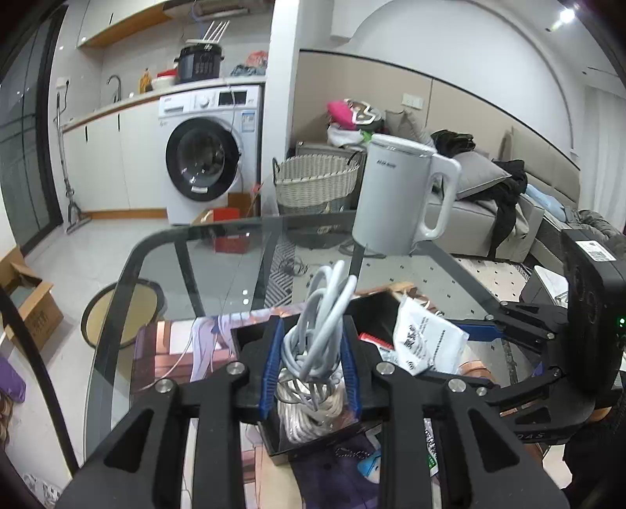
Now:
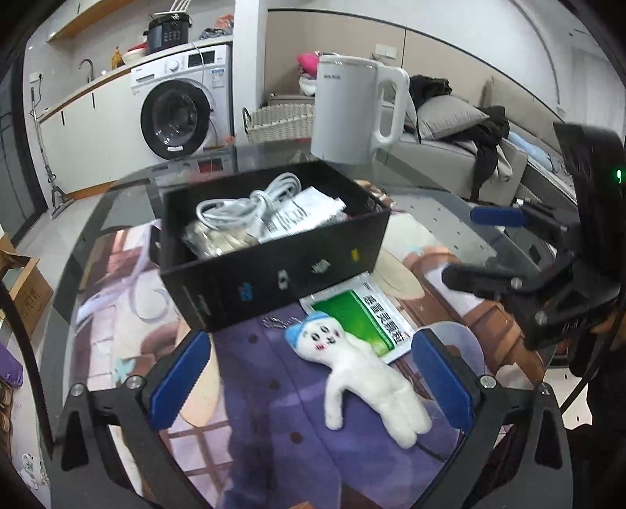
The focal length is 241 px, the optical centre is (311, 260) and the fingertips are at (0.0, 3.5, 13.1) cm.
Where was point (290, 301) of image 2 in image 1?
[358, 435]
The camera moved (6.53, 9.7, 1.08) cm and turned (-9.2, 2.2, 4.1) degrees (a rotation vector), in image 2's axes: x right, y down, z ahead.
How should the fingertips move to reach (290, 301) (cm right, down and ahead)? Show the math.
Same point in image 1: (358, 435)
Lens distortion: too large to triangulate
Depth by eye: about 19.6 cm
Right of the camera = (x - centre x) * depth / focal length = (290 - 311) * 19.6 / 241 = -1.7 cm
Down from the camera = (y - centre y) * depth / focal length = (301 - 260) * 19.6 / 241 = 3.3 cm
Offset = (right, down, depth) - fingertips = (-1.7, 3.3, 19.6) - (0.0, 3.5, 13.1) = (-1.7, -0.2, 6.5) cm
Between the fingers? no
